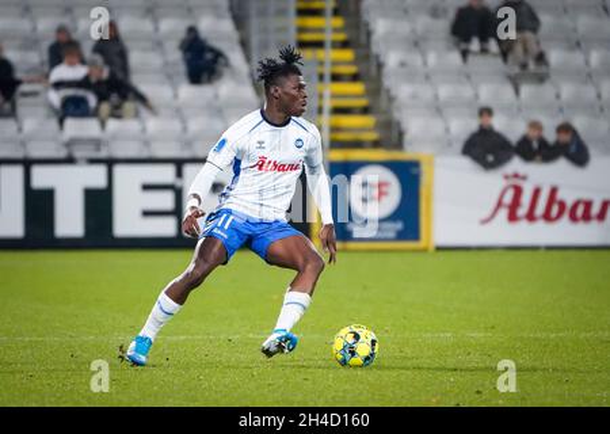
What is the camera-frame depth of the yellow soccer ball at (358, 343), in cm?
932.0
